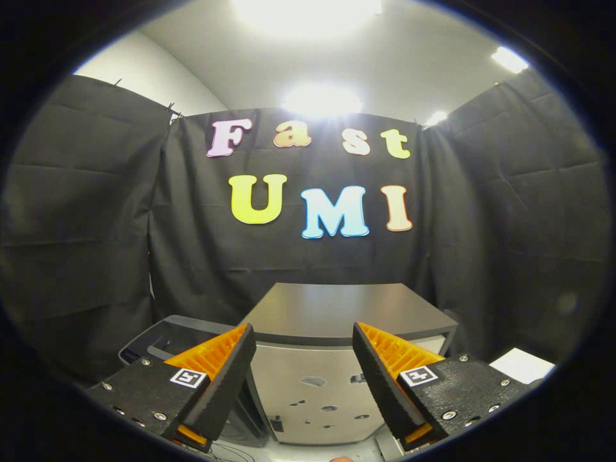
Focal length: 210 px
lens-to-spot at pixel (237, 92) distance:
213.8 centimetres
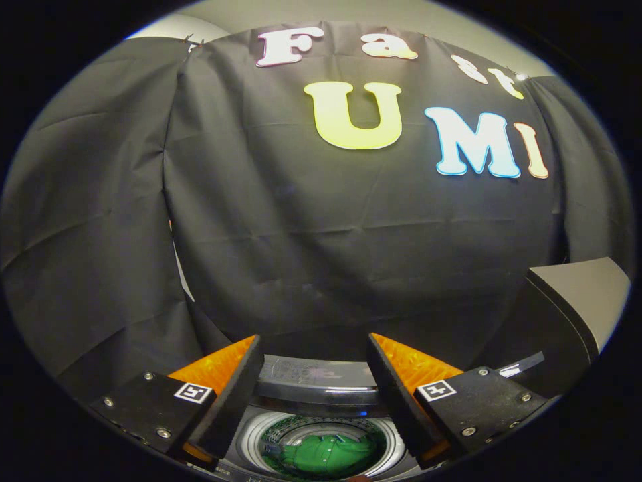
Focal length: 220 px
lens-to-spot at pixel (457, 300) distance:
69.1 centimetres
